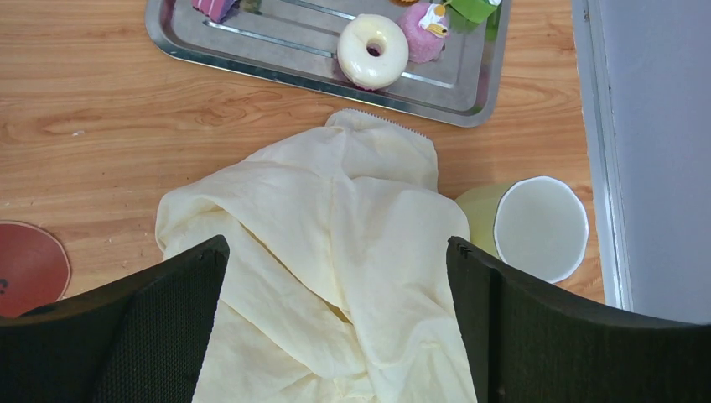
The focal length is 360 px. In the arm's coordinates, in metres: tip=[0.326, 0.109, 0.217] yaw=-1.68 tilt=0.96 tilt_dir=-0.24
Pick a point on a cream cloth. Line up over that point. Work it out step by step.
Cream cloth: pixel (336, 329)
Going straight down, the gripper lands at: (315, 238)
Error right in the image ~ 0.017 m
Error up in the image ~ -0.069 m
Image right, in the arm's axes = (cos(yaw), sin(yaw)) = (cos(-1.68), sin(-1.68)) = (-0.109, -0.994)
Image up, in the arm's axes = (-sin(yaw), cos(yaw)) = (0.994, -0.109)
Move = error right * image right + error up * image up = 0.017 * (-0.109, -0.994) + (-0.069) * (0.994, -0.109) = (-0.070, -0.009) m
Goal = tip + move = (0.326, 0.109) + (-0.070, -0.009) = (0.256, 0.100) m
Distance to move = sqrt((-0.070)**2 + (-0.009)**2) = 0.071 m
Lined up to begin with (within 0.02 m)? 0.071 >= 0.02, so no
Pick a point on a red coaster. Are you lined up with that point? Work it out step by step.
Red coaster: pixel (35, 273)
Going straight down, the gripper lands at: (315, 238)
Error right in the image ~ -0.231 m
Error up in the image ~ -0.031 m
Image right, in the arm's axes = (cos(yaw), sin(yaw)) = (cos(-1.68), sin(-1.68)) = (-0.109, -0.994)
Image up, in the arm's axes = (-sin(yaw), cos(yaw)) = (0.994, -0.109)
Move = error right * image right + error up * image up = -0.231 * (-0.109, -0.994) + (-0.031) * (0.994, -0.109) = (-0.006, 0.233) m
Goal = tip + move = (0.326, 0.109) + (-0.006, 0.233) = (0.320, 0.342) m
Distance to move = sqrt((-0.006)**2 + 0.233**2) = 0.233 m
Lined up (within 0.02 m)? 0.233 >= 0.02, so no
